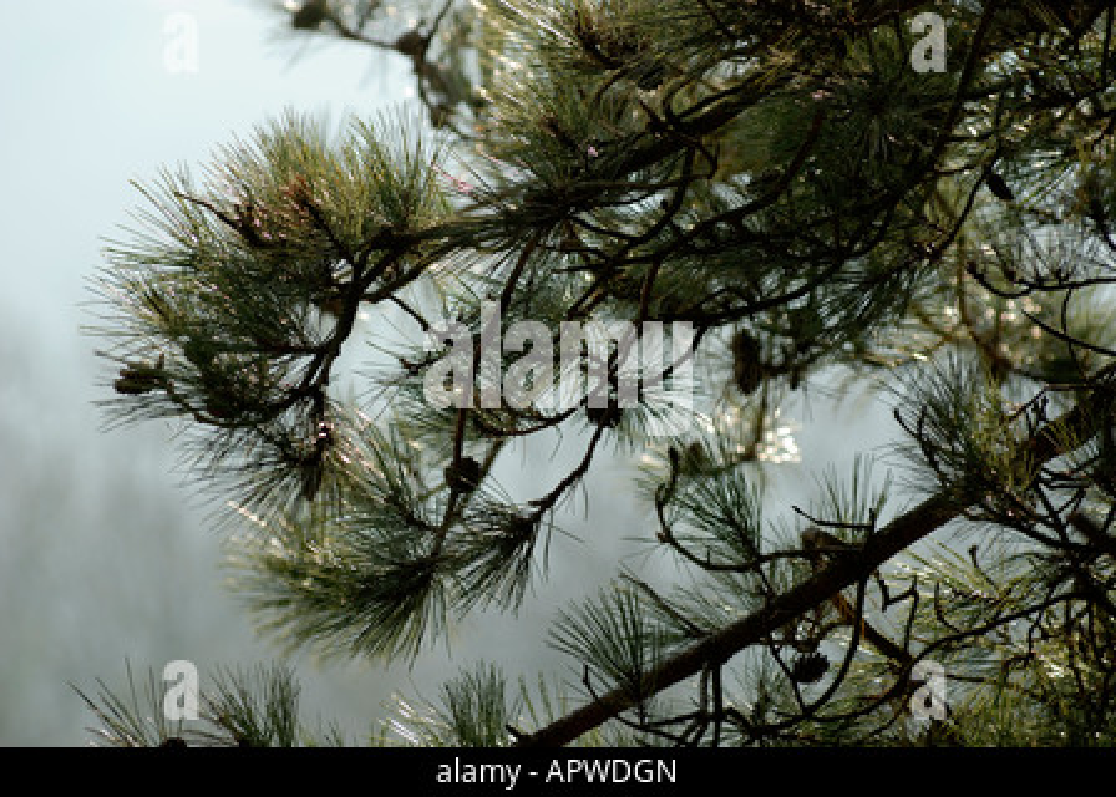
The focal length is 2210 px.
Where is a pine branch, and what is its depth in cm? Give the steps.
Pixel: (800, 596)
Opposite edges: (521, 745), (1094, 422)
Apparent size = √((1094 - 521)² + (745 - 422)²) = 658 px
Physical size ≈ 49.4 cm
Depth = focal length · physical size / apparent size = 2210 · 49.4 / 658 = 165.9 cm
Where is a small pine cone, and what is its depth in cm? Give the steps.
Pixel: (746, 362)
Opposite edges: (743, 330), (751, 394)
Apparent size = √((751 - 743)² + (394 - 330)²) = 64 px
Physical size ≈ 6.1 cm
Depth = focal length · physical size / apparent size = 2210 · 6.1 / 64 = 210.6 cm
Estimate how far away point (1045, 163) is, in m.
1.802
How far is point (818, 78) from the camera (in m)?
1.567
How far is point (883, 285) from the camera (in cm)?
175.3
